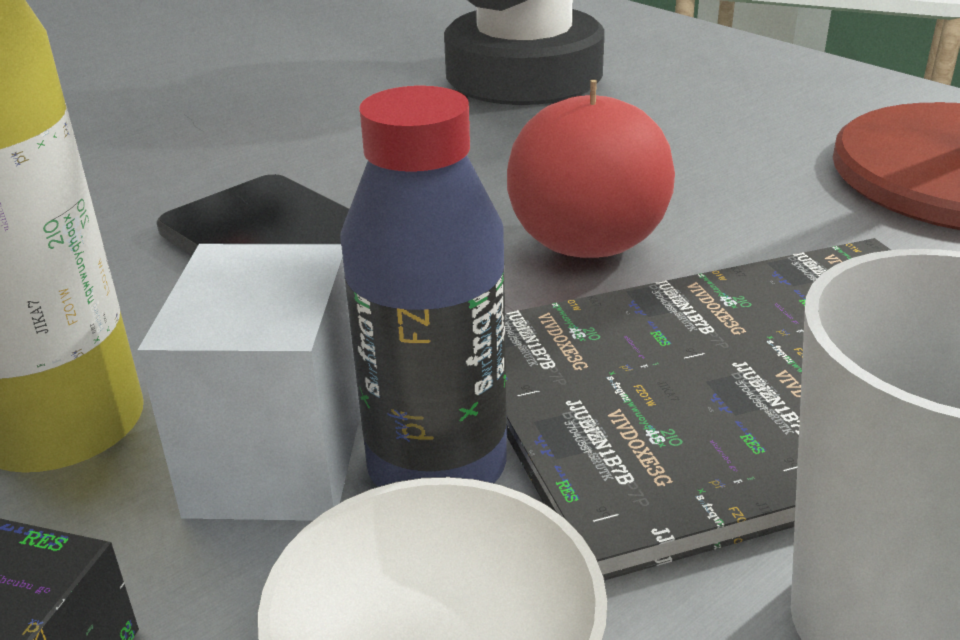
- depth at the block @ (255,381): 0.290 m.
- depth order the surface at (320,258) vs the bottle @ (426,294) - farther: The surface at (320,258).
- sensor-to-surface at (562,606) distance: 0.274 m.
- the surface at (829,570) camera distance: 0.249 m.
- distance camera to the surface at (930,160): 0.501 m.
- camera depth of the surface at (475,334): 0.293 m.
- the surface at (54,321) to the surface at (47,376) straight line: 0.020 m.
- the surface at (54,321) depth (from camera): 0.318 m.
